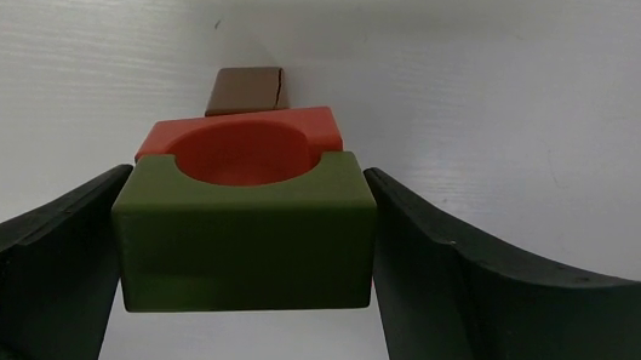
Suppose we store range-from-camera for the brown block at <242, 90> and the green block at <280, 246>. Which gets the minimum of the two ranges, the green block at <280, 246> or the brown block at <242, 90>?
Answer: the green block
If a level laser beam moves upward across the image from its bottom, which of the brown block at <242, 90> or the green block at <280, 246> does it cross first?
Answer: the green block
